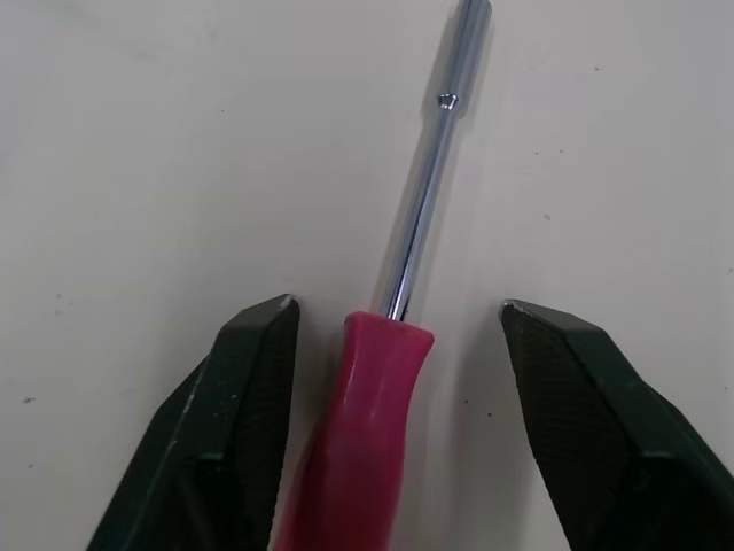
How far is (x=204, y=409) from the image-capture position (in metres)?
0.061

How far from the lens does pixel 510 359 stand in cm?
9.9

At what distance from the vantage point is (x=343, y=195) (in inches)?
4.10

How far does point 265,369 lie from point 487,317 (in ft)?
0.176

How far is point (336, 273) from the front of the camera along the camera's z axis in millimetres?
101

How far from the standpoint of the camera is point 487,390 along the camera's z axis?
9.9 cm

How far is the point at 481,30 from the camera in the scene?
0.113m

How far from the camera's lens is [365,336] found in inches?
3.46

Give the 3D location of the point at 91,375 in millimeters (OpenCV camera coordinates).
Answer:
(-56, 20, 91)

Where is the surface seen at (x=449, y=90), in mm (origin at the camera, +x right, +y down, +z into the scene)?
(20, -46, 109)

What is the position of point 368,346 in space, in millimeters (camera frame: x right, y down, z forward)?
(0, 13, 87)

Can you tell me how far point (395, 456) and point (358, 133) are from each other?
0.236ft

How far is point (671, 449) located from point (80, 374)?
0.104m

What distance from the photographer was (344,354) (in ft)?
0.290

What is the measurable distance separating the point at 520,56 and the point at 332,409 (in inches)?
4.01

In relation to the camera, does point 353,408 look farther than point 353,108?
No

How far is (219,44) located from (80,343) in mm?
77

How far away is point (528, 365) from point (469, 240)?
1.29 inches

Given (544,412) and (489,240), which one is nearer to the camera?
(544,412)

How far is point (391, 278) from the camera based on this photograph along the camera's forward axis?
0.101 meters
